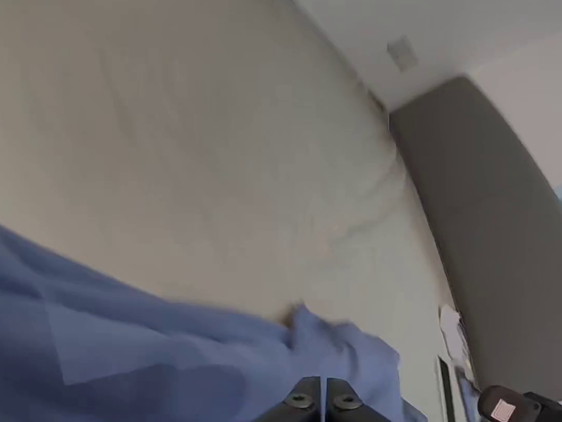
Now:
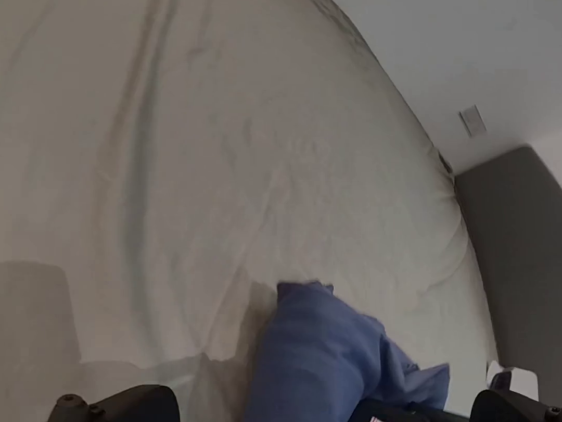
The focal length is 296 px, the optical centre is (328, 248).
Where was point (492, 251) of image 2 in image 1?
[435, 186]
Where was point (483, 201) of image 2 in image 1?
[422, 137]
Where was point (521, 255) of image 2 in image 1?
[466, 188]
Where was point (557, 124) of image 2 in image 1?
[494, 53]
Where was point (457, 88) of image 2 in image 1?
[382, 23]
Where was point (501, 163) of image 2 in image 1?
[438, 97]
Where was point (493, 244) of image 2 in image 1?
[435, 179]
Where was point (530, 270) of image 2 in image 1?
[477, 202]
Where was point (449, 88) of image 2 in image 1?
[374, 24]
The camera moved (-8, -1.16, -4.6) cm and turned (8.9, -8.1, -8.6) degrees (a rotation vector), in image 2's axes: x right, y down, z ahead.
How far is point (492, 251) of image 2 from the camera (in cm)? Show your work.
Match in image 1: (435, 186)
Lens distortion: too large to triangulate
Depth by eye ≈ 115.8 cm
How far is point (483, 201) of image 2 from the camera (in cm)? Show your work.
Match in image 1: (422, 137)
Lens distortion: too large to triangulate
Depth by eye ≈ 132.8 cm
